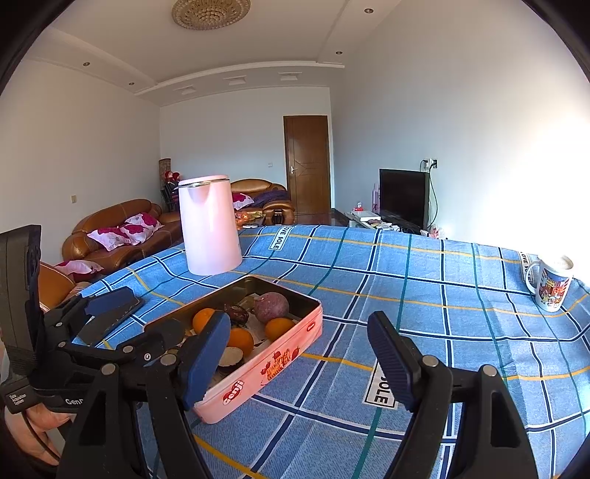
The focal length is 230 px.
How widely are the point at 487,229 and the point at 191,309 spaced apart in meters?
1.50

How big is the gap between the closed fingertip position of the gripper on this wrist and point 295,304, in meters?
0.19

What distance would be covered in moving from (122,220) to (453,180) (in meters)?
3.44

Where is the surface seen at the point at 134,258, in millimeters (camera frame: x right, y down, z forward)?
(-1543, 47, 1744)

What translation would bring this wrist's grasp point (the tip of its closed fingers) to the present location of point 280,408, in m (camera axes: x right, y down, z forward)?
(-0.018, 0.113, 0.054)

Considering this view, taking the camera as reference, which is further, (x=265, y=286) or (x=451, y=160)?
(x=451, y=160)

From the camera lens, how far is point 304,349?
260mm

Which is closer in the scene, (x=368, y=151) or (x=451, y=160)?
(x=451, y=160)

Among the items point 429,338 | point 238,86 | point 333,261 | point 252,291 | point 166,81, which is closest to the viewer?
point 429,338

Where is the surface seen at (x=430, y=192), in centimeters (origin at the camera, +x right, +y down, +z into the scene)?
(103.4, -47.6, 150.5)

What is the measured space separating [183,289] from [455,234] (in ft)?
5.38

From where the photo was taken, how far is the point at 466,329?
0.25 metres

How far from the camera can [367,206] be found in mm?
2880

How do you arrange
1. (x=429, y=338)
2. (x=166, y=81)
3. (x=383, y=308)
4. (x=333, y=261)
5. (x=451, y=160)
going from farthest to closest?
(x=166, y=81) → (x=451, y=160) → (x=333, y=261) → (x=383, y=308) → (x=429, y=338)

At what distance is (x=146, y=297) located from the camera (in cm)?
37.9

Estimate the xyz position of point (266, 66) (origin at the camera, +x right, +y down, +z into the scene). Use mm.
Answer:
(-506, -2995, 2665)

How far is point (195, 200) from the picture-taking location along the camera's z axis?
422mm

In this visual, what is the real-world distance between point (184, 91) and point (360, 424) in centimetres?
475.6

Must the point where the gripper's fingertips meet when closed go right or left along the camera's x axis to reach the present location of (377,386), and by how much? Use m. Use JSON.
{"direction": "right", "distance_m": 0.083}

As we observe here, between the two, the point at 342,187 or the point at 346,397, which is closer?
the point at 346,397

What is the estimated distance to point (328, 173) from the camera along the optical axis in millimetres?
4336

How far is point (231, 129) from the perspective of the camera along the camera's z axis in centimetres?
370.8

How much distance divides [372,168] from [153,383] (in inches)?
114.59

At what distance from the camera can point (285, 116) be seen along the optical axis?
379.0 cm

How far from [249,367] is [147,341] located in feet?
0.35

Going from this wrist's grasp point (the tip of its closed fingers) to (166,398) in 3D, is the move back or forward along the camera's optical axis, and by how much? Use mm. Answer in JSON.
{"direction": "back", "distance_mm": 74}

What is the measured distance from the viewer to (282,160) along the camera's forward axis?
4.09 m
